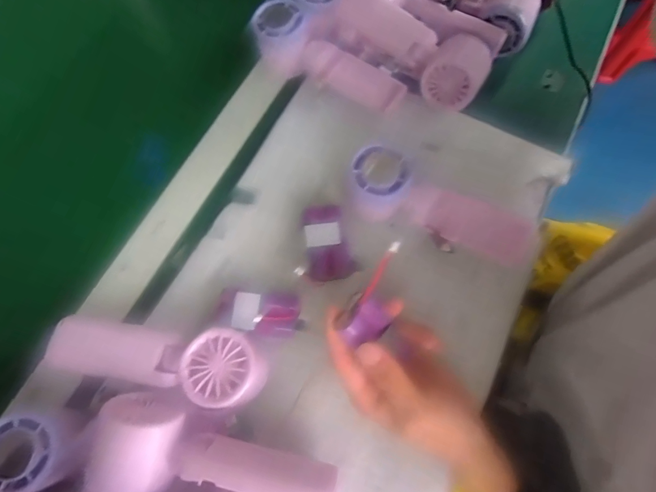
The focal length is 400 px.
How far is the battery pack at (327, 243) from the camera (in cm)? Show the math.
Edge pixels: (329, 204), (329, 281)
Actual size ≈ 6.8 cm
Size in the image = 281 − 204 = 77 px
Distance from the camera = focal length × actual size ÷ size in the image = 400 × 6.8 ÷ 77 = 35.3 cm
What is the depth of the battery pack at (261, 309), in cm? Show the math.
Edge pixels: (218, 315), (303, 321)
Actual size ≈ 7.2 cm
Size in the image = √((303 − 218)² + (321 − 315)²) = 85 px
Distance from the camera = focal length × actual size ÷ size in the image = 400 × 7.2 ÷ 85 = 33.9 cm
